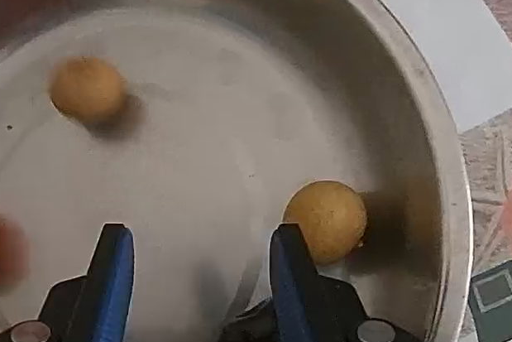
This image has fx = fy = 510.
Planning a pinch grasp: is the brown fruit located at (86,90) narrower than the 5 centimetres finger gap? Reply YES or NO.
YES
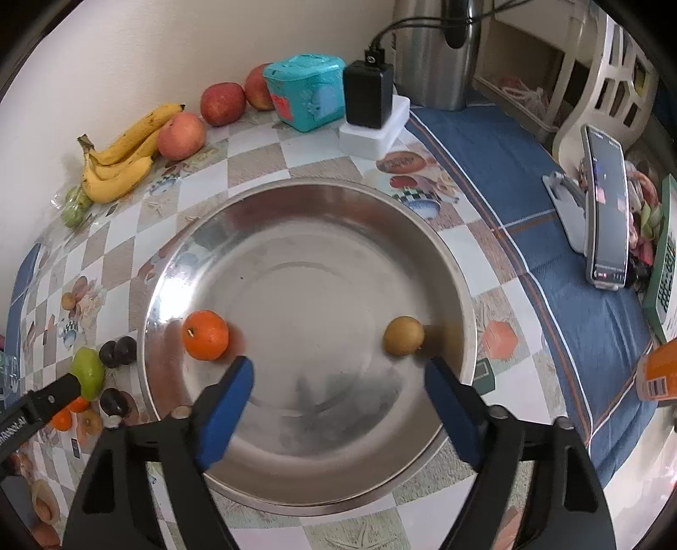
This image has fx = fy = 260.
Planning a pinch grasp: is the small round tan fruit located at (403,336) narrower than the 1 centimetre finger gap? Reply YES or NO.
NO
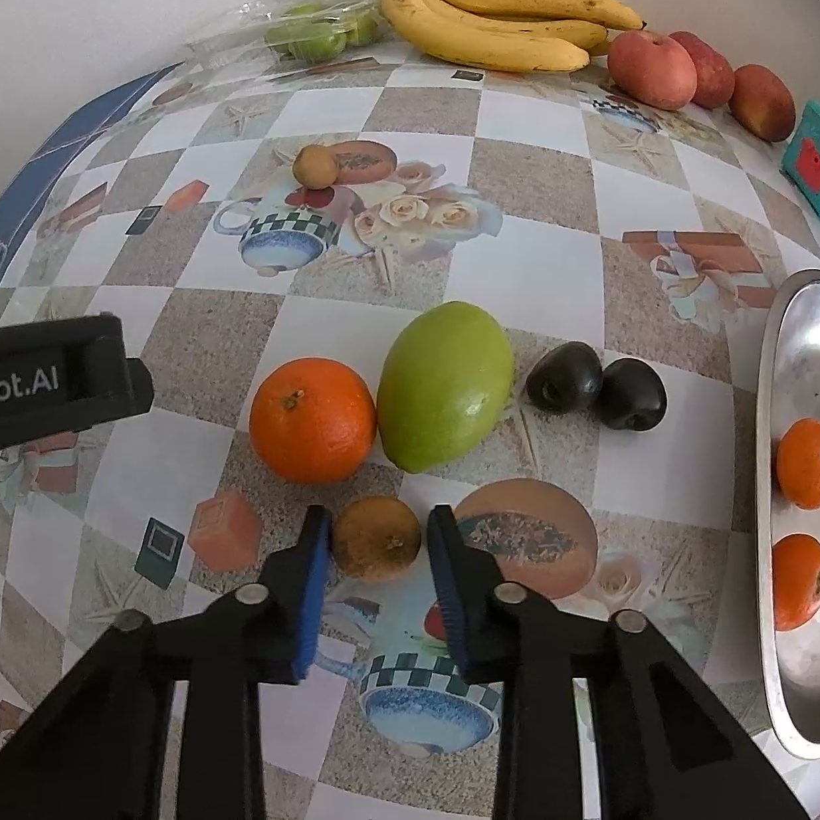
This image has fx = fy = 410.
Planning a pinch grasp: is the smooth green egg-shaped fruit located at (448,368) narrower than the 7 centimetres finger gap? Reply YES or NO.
YES
